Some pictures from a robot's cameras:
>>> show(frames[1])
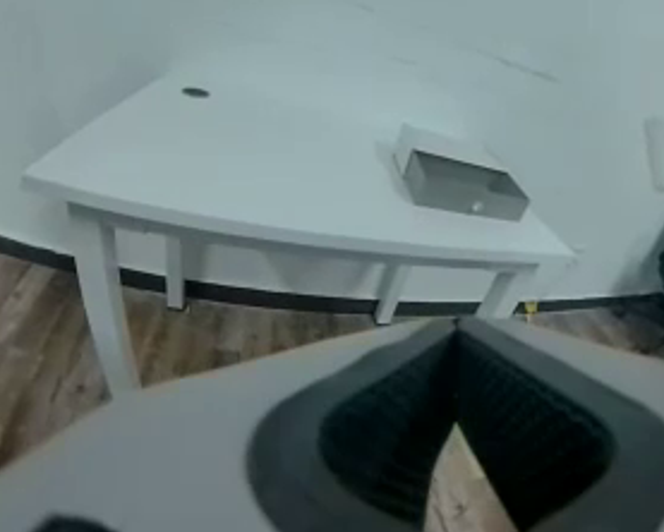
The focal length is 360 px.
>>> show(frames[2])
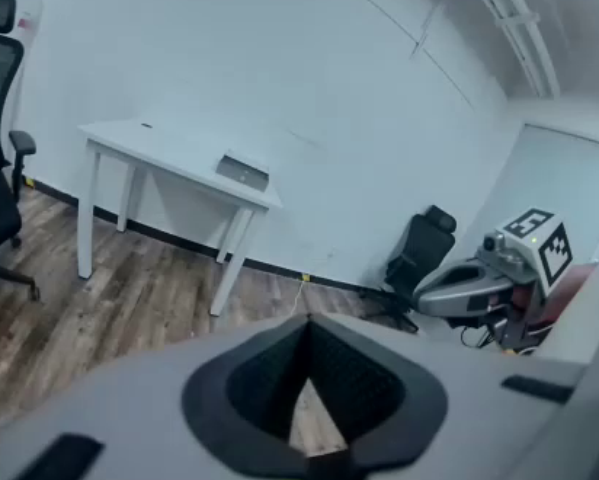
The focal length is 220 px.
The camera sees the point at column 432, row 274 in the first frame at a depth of 53.7 inches.
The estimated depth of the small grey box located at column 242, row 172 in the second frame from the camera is 34.3 inches.
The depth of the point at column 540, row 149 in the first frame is 41.6 inches.
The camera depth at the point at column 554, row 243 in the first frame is 24.3 inches.
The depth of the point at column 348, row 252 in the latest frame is 74.0 inches.
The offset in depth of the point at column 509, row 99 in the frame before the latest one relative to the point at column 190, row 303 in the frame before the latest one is -14.4 inches.
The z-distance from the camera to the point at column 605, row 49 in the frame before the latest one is 32.0 inches.
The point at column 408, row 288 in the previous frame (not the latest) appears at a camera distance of 54.8 inches.
